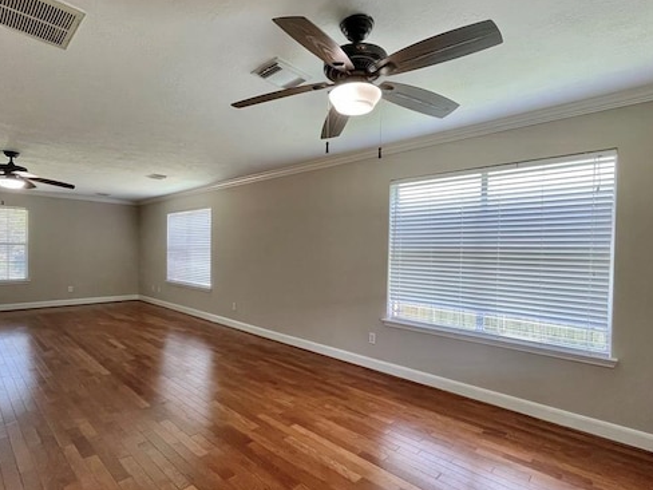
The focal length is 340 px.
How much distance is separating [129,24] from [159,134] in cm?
179

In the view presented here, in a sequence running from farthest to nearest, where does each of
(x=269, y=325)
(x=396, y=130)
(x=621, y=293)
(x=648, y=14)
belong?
(x=269, y=325)
(x=396, y=130)
(x=621, y=293)
(x=648, y=14)

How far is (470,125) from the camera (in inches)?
133

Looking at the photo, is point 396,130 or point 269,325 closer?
point 396,130

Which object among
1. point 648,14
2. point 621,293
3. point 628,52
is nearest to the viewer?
point 648,14

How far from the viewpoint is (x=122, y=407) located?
2.71 meters

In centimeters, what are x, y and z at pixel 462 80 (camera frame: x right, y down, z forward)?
(91, -112, 252)

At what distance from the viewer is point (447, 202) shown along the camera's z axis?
11.7 ft

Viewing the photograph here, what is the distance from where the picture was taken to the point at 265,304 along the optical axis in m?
5.20

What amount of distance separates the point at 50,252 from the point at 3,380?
191 inches

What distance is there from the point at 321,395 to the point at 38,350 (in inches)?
151

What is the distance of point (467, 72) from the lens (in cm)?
241

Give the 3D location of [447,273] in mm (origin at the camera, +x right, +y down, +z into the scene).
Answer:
(1185, 297, 3562)

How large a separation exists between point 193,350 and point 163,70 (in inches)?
137

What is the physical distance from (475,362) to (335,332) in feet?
5.39

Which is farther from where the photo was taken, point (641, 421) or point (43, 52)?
point (641, 421)

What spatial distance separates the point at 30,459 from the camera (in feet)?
6.42

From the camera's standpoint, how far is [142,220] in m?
8.22

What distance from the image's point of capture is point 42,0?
1.51 m

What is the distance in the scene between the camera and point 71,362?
370 cm

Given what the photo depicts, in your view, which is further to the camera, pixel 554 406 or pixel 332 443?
pixel 554 406

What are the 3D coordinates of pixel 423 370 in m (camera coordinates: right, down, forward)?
(0.98, 1.31, 3.63)

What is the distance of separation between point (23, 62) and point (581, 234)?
13.5 feet
